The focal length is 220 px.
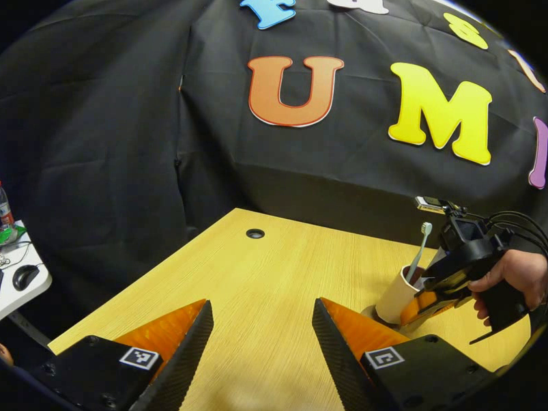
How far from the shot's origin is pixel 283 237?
23.41 inches

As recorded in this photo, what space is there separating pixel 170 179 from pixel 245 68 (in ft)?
1.646

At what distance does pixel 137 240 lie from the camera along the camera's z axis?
66.2cm

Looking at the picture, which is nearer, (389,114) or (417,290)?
(417,290)

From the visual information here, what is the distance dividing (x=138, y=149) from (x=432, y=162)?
883mm

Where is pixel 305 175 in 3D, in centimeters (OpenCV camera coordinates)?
(9.3, -10.1, 63.9)

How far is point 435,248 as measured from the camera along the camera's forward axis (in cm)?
57.9

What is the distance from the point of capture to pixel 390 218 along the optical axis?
1.980 feet

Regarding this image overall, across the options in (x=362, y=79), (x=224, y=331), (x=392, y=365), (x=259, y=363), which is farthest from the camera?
(x=362, y=79)

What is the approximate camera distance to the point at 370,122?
1.714 feet

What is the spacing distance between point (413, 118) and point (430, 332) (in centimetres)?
58.9

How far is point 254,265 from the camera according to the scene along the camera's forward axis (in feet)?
1.515

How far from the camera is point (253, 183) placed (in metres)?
0.703

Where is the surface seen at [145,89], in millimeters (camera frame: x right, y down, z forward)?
(-398, -426, 506)

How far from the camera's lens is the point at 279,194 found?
690 millimetres

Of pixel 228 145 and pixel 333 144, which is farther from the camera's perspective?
pixel 228 145

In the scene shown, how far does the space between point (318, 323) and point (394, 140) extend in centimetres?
58.0

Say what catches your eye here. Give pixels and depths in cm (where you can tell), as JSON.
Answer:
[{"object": "cup", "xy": [397, 294], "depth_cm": 27.6}, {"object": "bench", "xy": [254, 293], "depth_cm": 37.9}, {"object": "toothbrush", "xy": [420, 248]}]
